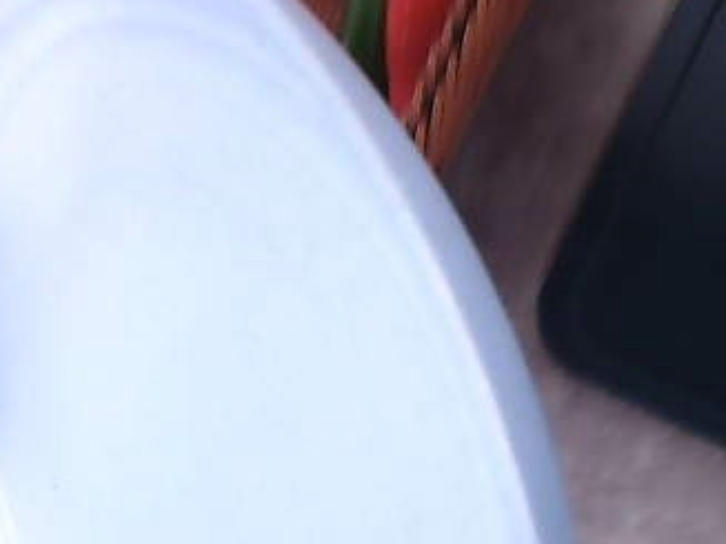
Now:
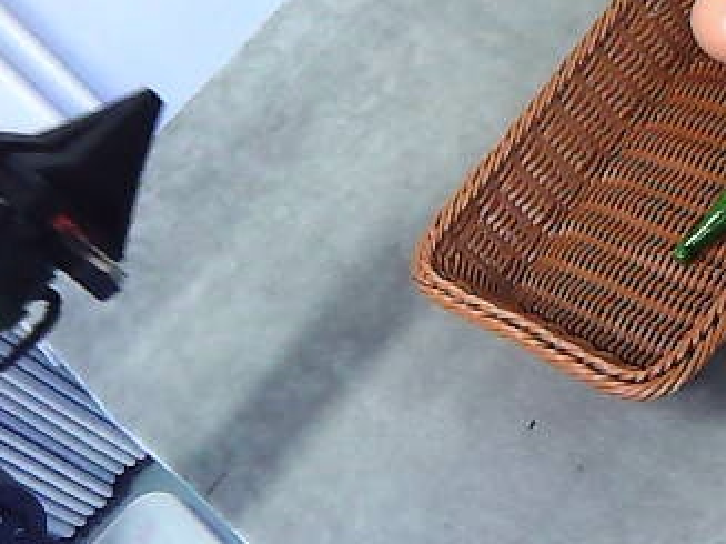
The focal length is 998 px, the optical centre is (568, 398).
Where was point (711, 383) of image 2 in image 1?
hidden
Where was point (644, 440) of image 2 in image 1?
hidden
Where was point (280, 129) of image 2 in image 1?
out of view
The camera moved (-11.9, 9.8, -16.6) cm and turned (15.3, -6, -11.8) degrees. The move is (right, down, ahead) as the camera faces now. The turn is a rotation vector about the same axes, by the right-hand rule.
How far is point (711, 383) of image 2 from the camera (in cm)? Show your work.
In image 1: hidden, so can't triangulate
Estimated depth ~ 52.0 cm
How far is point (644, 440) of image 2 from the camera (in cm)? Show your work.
In image 1: hidden, so can't triangulate
Estimated depth ~ 51.9 cm
